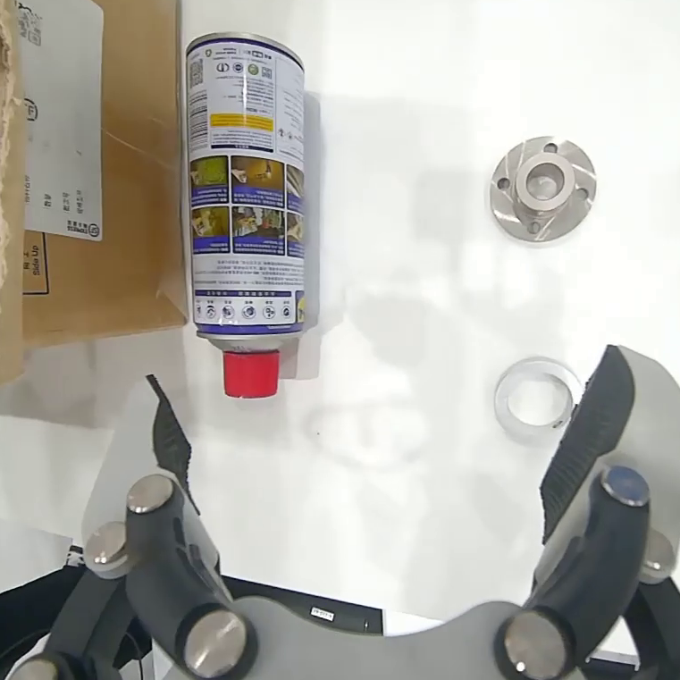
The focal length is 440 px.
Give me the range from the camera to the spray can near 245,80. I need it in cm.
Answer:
22.0 cm.
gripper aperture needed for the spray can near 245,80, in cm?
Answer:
6.1 cm.
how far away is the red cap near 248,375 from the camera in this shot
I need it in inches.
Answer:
10.3 in.
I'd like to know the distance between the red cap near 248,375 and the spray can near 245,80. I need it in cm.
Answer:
16.3 cm.
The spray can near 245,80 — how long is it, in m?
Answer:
0.201 m.
